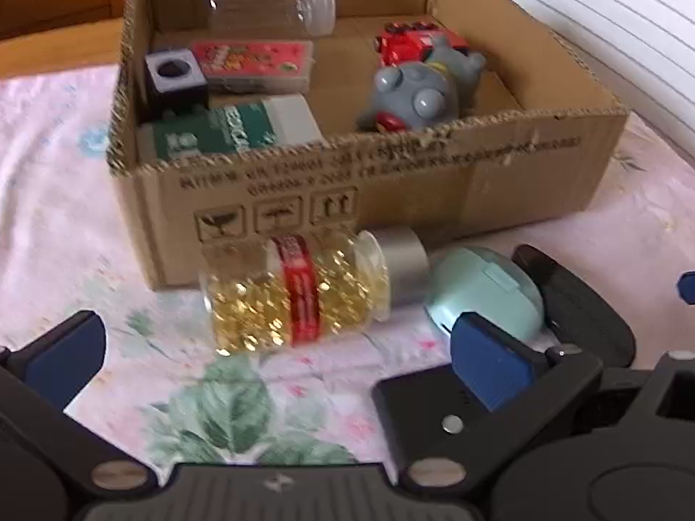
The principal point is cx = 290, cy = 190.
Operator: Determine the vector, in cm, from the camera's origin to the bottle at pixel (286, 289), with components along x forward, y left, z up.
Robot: 20.4, -0.3, -3.9
